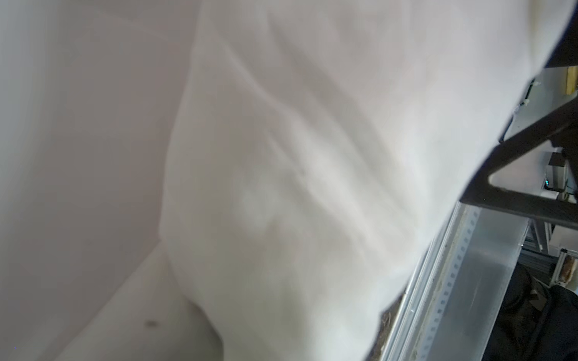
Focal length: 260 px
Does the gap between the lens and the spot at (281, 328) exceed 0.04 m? Yes.
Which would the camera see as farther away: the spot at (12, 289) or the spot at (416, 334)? The spot at (416, 334).
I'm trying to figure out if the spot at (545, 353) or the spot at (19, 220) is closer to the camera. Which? The spot at (19, 220).
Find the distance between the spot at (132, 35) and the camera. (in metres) 0.065 m.
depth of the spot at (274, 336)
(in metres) 0.071 m.
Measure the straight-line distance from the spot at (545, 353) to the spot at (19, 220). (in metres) 1.291 m.
